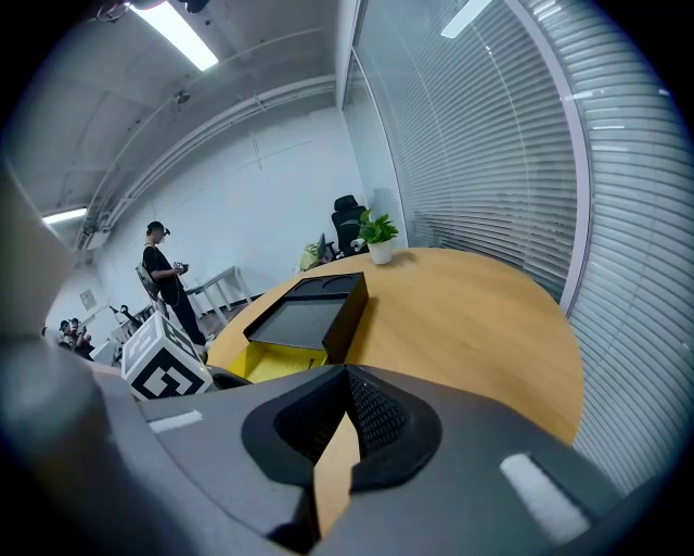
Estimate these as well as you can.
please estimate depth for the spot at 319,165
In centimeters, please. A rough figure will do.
Its depth is about 206 centimeters.
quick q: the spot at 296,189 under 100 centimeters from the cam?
no
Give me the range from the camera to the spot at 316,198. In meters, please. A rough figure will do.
I'd estimate 2.24 meters.
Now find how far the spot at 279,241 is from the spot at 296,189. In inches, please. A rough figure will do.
Roughly 33 inches.
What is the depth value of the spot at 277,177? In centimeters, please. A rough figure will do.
It's roughly 208 centimeters from the lens.
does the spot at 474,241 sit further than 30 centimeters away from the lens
yes
